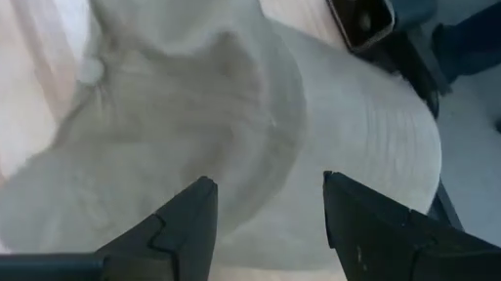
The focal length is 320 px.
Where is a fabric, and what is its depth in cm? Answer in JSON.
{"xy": [227, 100], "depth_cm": 15.1}
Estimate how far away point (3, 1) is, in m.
0.20
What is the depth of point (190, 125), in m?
0.16
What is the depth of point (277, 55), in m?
0.14
